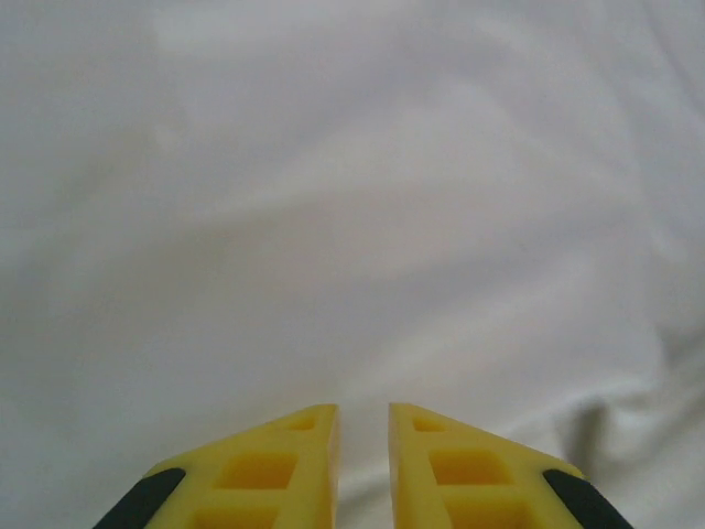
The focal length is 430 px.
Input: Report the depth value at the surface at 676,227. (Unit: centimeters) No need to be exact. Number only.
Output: 18
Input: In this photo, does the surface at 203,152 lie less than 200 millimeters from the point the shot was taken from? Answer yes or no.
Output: Yes.
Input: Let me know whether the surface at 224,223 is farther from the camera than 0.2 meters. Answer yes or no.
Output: No.
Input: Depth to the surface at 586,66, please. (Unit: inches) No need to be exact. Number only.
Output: 7
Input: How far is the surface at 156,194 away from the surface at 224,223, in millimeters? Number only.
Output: 20
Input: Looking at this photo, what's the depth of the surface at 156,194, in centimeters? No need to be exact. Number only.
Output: 12
